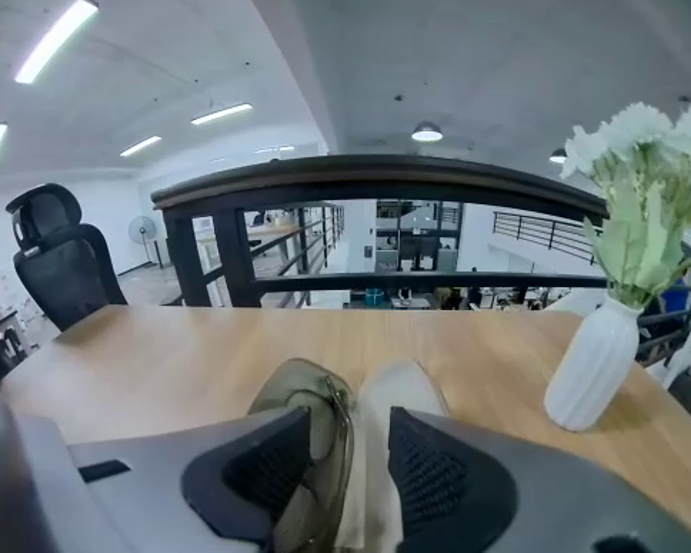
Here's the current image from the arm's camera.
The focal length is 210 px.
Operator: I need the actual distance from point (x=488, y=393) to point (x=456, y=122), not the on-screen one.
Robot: about 5.780 metres
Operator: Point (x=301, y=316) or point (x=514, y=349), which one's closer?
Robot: point (x=514, y=349)
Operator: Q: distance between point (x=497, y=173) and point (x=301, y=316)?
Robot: about 0.468 metres
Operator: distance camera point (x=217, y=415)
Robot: about 0.170 metres
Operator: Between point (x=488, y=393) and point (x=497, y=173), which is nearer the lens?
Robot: point (x=488, y=393)
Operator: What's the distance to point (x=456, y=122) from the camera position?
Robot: about 4.044 metres
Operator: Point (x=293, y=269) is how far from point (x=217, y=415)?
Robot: about 1.389 metres
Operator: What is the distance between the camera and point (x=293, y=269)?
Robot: about 1.524 metres
